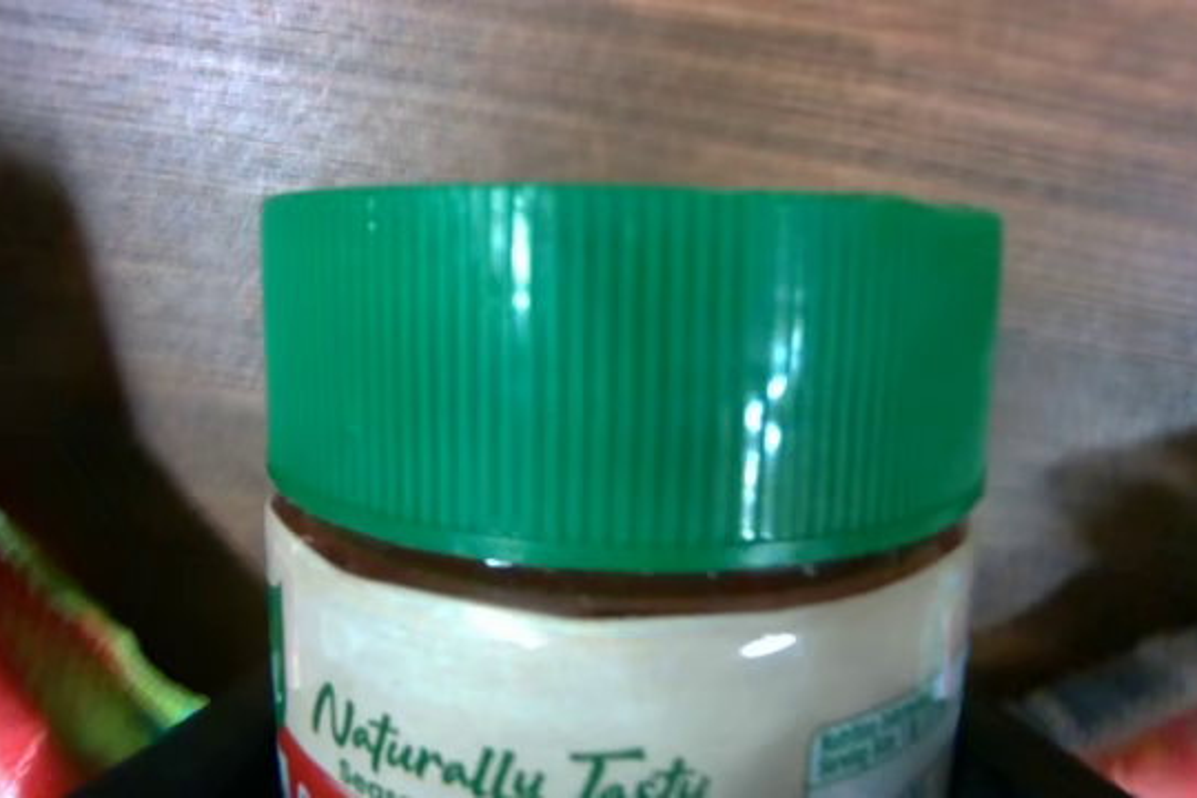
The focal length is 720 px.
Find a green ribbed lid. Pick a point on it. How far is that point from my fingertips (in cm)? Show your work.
Where the fingertips would meet: at (610, 660), depth ~ 9.5 cm
Green ribbed lid: at (615, 377), depth ~ 4.9 cm
Ahead = object depth - fingertip depth = 4.9 - 9.5 = -4.6 cm
Right of the fingertips ~ 0.0 cm
Down from the fingertips ~ -3.6 cm
Straight-line distance = sqrt(ahead**2 + right**2 + down**2) = sqrt((-4.6)**2 + 0.0**2 + (-3.6)**2) = 5.8 cm
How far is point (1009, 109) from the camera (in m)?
0.10
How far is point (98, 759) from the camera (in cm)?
9.5
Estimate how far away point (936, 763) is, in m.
0.06
